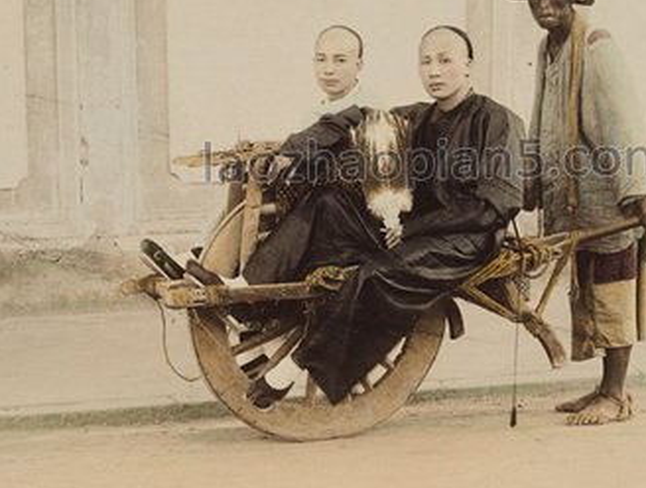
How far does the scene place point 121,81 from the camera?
768 cm

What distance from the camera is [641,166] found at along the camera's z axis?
5.74m

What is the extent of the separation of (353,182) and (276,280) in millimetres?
467

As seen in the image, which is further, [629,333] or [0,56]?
[0,56]

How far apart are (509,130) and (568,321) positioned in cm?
250

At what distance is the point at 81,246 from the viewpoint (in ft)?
25.5

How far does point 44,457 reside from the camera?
5.70m

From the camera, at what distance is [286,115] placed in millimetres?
7950

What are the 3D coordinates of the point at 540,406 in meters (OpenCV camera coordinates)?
(0.94, 0.70, 6.40)

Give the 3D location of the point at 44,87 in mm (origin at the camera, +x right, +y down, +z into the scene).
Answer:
(-1410, -797, 7607)

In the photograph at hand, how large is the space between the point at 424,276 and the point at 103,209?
2.70 metres

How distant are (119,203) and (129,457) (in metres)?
2.35

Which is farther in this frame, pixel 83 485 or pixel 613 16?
pixel 613 16

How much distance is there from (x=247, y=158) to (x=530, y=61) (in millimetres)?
3181

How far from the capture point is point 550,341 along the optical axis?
5.82m

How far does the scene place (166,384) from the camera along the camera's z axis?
6561 millimetres

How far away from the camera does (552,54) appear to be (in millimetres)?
5921

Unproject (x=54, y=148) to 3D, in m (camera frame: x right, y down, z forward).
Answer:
(-1.37, -0.49, 7.67)

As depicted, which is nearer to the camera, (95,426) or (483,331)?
(95,426)

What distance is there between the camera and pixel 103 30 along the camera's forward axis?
7.60 metres

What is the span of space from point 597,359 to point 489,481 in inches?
73.5
